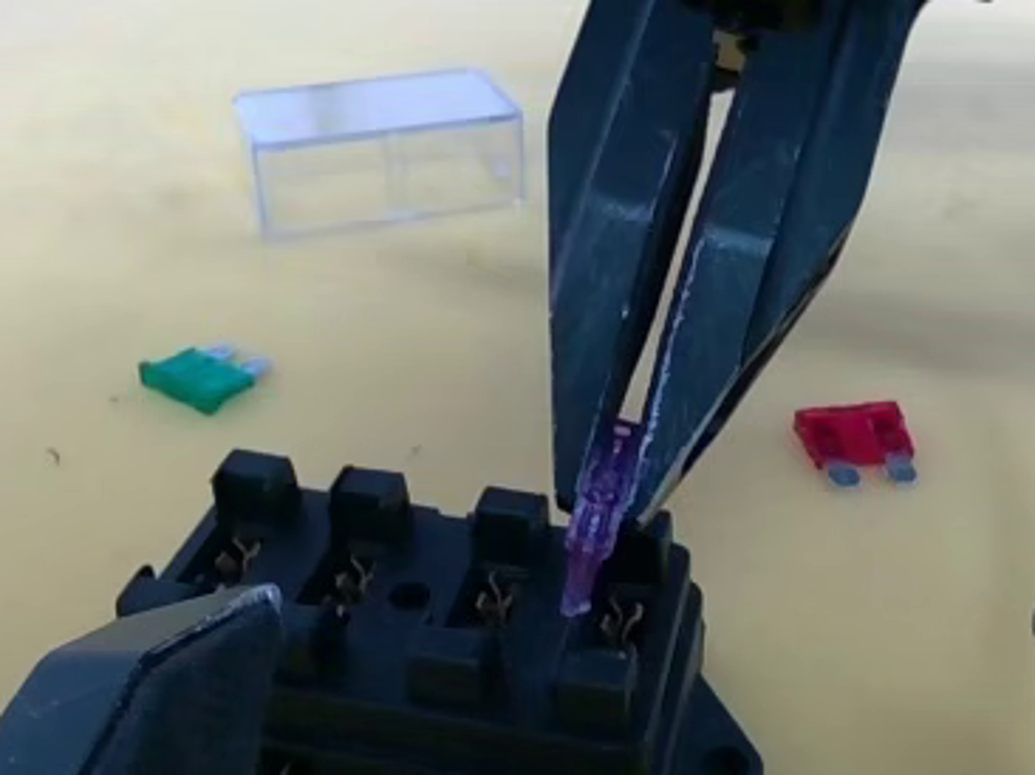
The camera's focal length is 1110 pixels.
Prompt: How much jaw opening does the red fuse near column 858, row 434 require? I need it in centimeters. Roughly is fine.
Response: Roughly 2 centimeters

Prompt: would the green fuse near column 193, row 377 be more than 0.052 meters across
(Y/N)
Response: N

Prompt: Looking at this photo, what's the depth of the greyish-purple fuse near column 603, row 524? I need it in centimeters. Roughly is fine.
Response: Roughly 12 centimeters

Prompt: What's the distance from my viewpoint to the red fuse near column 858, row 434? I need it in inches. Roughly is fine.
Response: Roughly 8 inches

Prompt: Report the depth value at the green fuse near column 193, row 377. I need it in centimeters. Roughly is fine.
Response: Roughly 22 centimeters

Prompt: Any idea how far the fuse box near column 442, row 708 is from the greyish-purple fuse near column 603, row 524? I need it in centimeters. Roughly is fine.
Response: Roughly 3 centimeters

